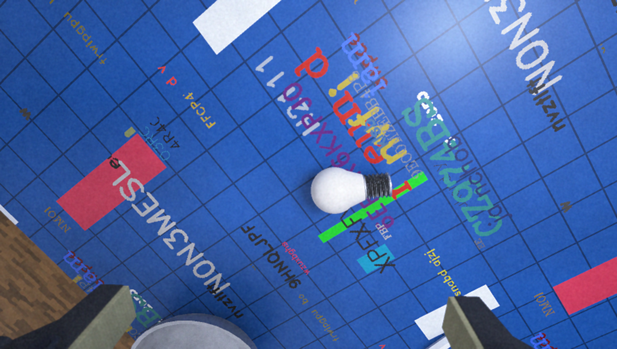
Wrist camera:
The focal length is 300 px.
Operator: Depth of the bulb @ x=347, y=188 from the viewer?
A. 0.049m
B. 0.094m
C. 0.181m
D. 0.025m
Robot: C
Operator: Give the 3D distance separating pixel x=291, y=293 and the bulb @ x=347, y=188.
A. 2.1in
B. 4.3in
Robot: B
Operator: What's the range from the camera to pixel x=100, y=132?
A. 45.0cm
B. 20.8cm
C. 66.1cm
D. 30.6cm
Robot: B
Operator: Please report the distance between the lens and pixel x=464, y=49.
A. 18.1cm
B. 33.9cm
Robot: A
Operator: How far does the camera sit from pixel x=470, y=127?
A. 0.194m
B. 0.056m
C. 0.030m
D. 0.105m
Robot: A
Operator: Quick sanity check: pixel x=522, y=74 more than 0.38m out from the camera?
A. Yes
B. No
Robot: B
